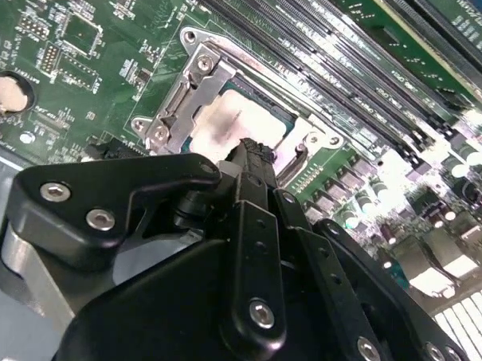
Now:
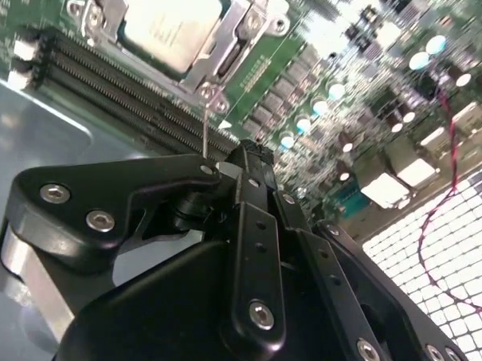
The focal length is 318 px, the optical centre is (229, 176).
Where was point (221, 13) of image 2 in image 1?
[284, 133]
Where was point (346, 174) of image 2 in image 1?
[389, 263]
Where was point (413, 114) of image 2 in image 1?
[453, 213]
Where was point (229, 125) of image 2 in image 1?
hidden
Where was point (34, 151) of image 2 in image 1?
hidden
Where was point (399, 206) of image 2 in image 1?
[445, 295]
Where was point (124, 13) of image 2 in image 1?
[191, 132]
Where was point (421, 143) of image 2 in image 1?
[460, 236]
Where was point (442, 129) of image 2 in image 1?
[481, 226]
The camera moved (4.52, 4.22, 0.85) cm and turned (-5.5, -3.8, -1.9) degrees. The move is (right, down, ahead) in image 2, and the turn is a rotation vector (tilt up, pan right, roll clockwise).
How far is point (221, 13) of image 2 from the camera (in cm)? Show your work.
Match in image 1: (284, 133)
Lens distortion: small
Corrected for the turn = (284, 133) rotated by (5.5, 3.8, 1.9) degrees = (309, 103)
Parallax in y = 103 - 13 = 90 px
Pixels from centre = 103 - 176 = -73 px
Depth = (focal length · move down - pixels from centre · move ahead) / parallax = (318 · 4.22 - (-73) · 0.85) / 90 = (1341.96 - (-62.05)) / 90 = 1404.01 / 90 = 15.6 cm
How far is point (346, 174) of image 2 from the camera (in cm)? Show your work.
Match in image 1: (389, 263)
Lens distortion: small
Corrected for the turn = (389, 263) rotated by (5.5, 3.8, 1.9) degrees = (410, 239)
Parallax in y = 239 - 174 = 65 px
Pixels from centre = 239 - 176 = 63 px
Depth = (focal length · move down - pixels from centre · move ahead) / parallax = (318 · 4.22 - 63 · 0.85) / 65 = (1341.96 - 53.55) / 65 = 1288.41 / 65 = 19.8 cm
